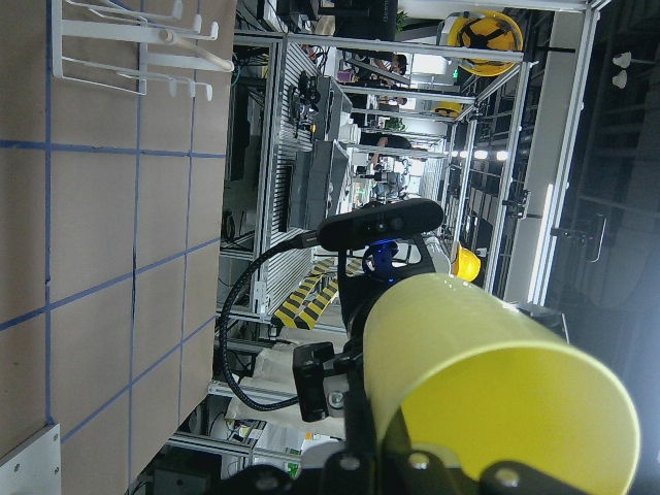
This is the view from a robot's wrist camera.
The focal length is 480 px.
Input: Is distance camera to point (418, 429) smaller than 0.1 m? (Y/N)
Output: N
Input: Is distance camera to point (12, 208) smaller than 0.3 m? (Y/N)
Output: N
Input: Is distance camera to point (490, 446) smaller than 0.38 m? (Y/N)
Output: Y
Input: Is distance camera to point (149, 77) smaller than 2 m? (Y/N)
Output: Y
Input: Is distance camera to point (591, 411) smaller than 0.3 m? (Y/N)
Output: Y
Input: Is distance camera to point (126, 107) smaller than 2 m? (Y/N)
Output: Y
